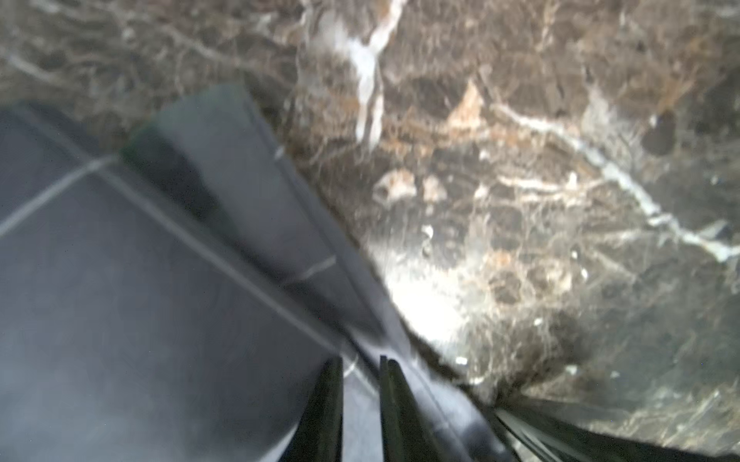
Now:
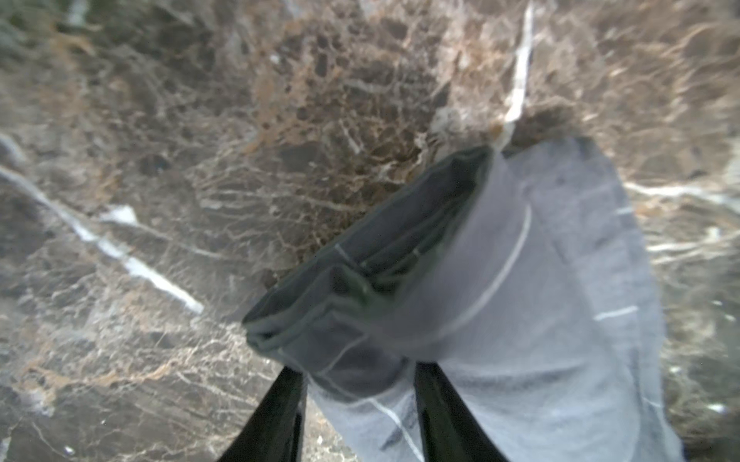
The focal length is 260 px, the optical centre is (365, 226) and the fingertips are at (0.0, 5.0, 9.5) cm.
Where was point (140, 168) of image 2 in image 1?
out of view
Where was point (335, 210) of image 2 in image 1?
[205, 55]
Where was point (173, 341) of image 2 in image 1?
out of view
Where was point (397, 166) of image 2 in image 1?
[278, 21]
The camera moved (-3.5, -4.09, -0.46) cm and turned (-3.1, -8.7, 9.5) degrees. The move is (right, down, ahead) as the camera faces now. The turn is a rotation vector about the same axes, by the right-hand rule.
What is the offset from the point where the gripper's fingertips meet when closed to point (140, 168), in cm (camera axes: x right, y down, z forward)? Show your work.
Same point in image 1: out of view, so can't triangulate
Depth by eye ≈ 8.3 cm
Right of the camera ≈ -7.3 cm
Down from the camera ≈ -1.7 cm
From the fingertips = (right, down, depth) - fingertips = (-7.3, -1.7, 8.3) - (0.0, 5.0, 9.5) = (-7.3, -6.7, -1.2) cm
Is that point where the fingertips would close? no
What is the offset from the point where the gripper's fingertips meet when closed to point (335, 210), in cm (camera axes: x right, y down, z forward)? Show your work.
Same point in image 1: (205, 55)
Lens distortion: small
Without the rotation = (205, 55) rotated by (3.1, 8.7, -9.5) degrees = (226, 74)
Shift in y = 74 - 210 = -136 px
Pixels from centre = 74 - 226 = -152 px
Depth = (focal length * move down - pixels from centre * move ahead) / shift = (260 * (-4.09) - (-152) * (-0.46)) / (-136) = (-1063.4 - 69.92) / (-136) = -1133.32 / (-136) = 8.3 cm
Right of the camera = (x - centre x) * depth / focal length = (335 - 365) * 8.3 / 260 = -1.0 cm
Down from the camera = (y - centre y) * depth / focal length = (210 - 226) * 8.3 / 260 = -0.5 cm
From the fingertips = (right, down, depth) - fingertips = (-1.0, -0.5, 8.3) - (0.0, 5.0, 9.5) = (-1.0, -5.5, -1.2) cm
Is that point where the fingertips would close? no
